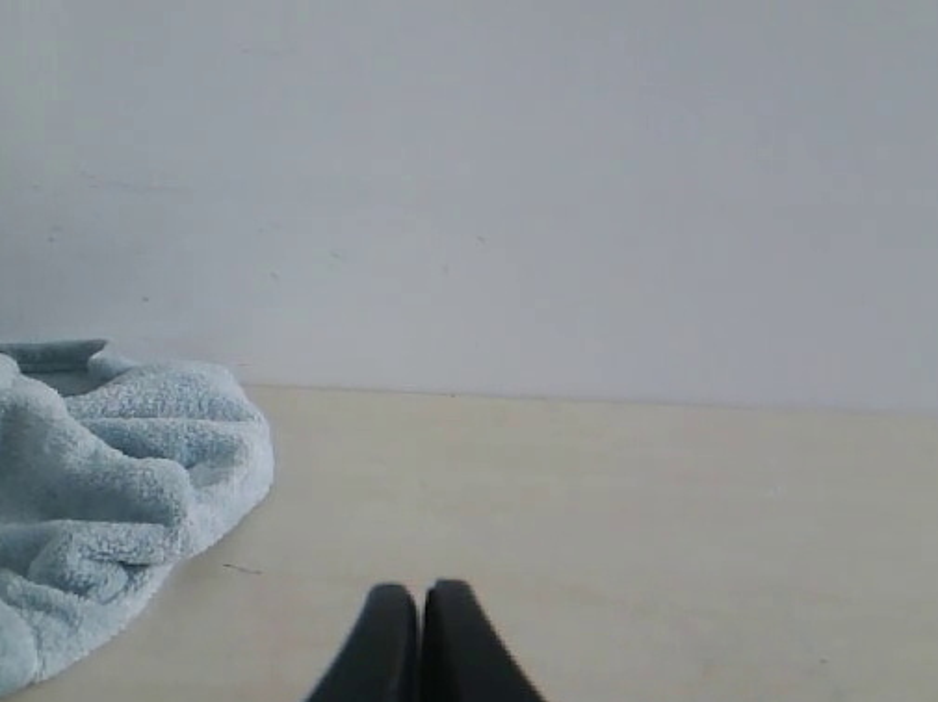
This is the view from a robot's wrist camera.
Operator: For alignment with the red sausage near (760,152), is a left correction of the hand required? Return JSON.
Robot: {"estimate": null}
